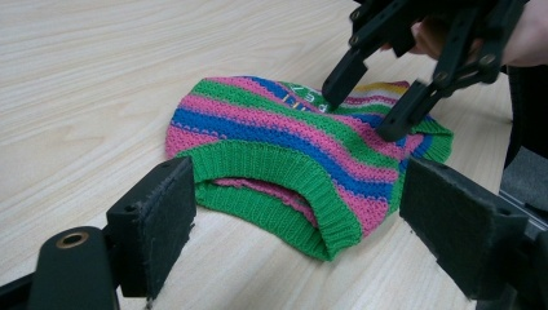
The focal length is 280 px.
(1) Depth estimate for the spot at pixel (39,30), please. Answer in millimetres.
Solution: approximately 244 mm
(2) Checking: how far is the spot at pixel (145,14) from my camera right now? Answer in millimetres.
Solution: approximately 299 mm
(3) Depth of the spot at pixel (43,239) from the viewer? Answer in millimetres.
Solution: approximately 138 mm
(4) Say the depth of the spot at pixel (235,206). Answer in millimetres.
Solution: approximately 169 mm
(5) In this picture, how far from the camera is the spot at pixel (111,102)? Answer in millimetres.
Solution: approximately 205 mm
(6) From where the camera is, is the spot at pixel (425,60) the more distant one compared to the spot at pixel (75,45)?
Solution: yes
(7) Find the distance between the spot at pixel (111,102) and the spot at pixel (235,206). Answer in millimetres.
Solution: approximately 124 mm
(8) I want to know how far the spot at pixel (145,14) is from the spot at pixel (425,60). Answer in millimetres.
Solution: approximately 346 mm
